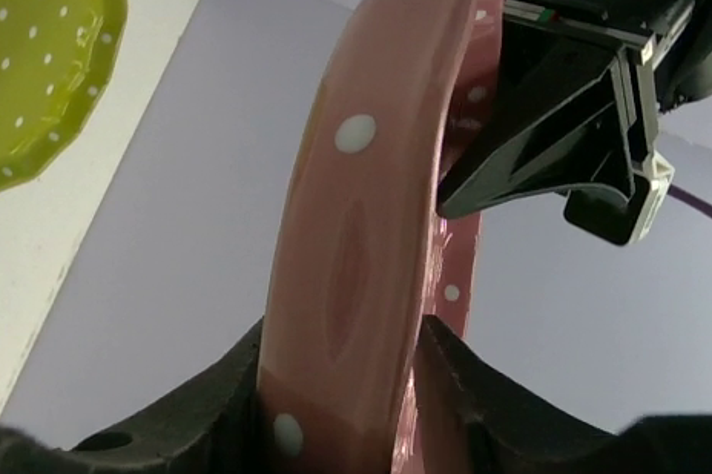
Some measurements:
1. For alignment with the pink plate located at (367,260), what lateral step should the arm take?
4 mm right
